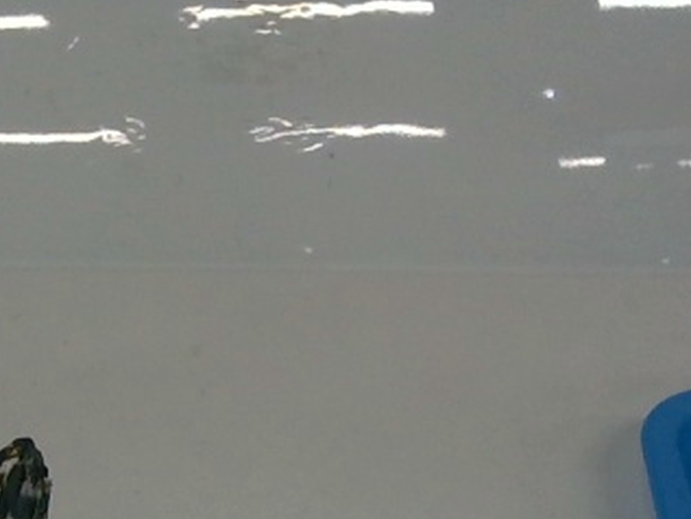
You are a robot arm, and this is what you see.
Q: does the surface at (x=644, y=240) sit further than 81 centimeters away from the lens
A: nope
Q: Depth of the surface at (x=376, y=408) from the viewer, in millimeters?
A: 422 millimeters
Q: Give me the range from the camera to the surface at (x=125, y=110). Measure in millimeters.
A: 546 millimeters
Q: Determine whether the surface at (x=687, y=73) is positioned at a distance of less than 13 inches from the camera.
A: nope
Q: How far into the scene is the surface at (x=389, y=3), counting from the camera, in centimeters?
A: 51.4 centimeters
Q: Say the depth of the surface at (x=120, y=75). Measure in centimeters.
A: 54.3 centimeters
